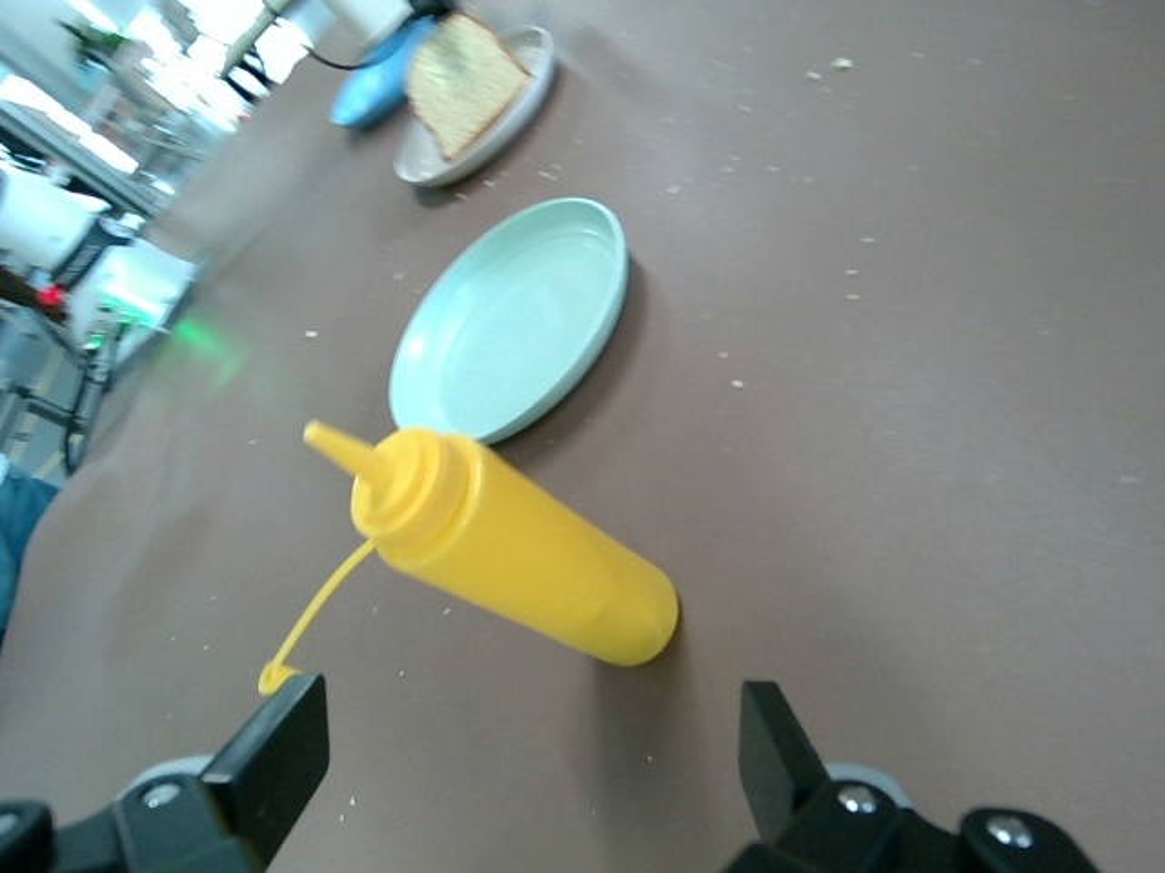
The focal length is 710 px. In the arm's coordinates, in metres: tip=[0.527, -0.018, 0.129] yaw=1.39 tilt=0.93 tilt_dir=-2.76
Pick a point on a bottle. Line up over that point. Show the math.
Bottle: at (450, 517)
Where the gripper would land: (771, 779)
Offset right in the picture ≈ -0.034 m
Offset up in the picture ≈ 0.058 m
Picture right, in the arm's axes = (cos(yaw), sin(yaw)) = (cos(1.39), sin(1.39)) = (0.180, 0.984)
Picture up, in the arm's axes = (-sin(yaw), cos(yaw)) = (-0.984, 0.180)
Move = offset right * picture right + offset up * picture up = -0.034 * (0.180, 0.984) + 0.058 * (-0.984, 0.180) = (-0.063, -0.023) m
Target = tip + move = (0.527, -0.018) + (-0.063, -0.023) = (0.464, -0.041) m
Length of the move = sqrt((-0.063)^2 + (-0.023)^2) = 0.067 m
Lined up before the move (within 0.02 m)? 0.067 >= 0.02, so no
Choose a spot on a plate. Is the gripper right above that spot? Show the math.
Plate: at (516, 322)
Where the gripper would land: (771, 779)
Offset right in the picture ≈ -0.132 m
Offset up in the picture ≈ 0.307 m
Picture right, in the arm's axes = (cos(yaw), sin(yaw)) = (cos(1.39), sin(1.39)) = (0.180, 0.984)
Picture up, in the arm's axes = (-sin(yaw), cos(yaw)) = (-0.984, 0.180)
Move = offset right * picture right + offset up * picture up = -0.132 * (0.180, 0.984) + 0.307 * (-0.984, 0.180) = (-0.326, -0.075) m
Target = tip + move = (0.527, -0.018) + (-0.326, -0.075) = (0.201, -0.093) m
Length of the move = sqrt((-0.326)^2 + (-0.075)^2) = 0.335 m
Lined up (within 0.02 m)? 0.335 >= 0.02, so no
